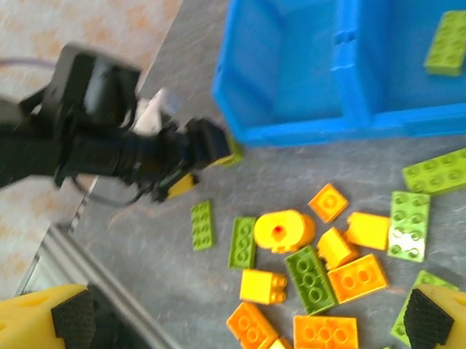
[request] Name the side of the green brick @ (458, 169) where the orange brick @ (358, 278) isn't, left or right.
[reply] right
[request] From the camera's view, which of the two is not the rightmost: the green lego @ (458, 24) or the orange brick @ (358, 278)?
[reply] the orange brick
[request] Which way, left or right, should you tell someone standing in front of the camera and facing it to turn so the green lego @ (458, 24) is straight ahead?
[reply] left
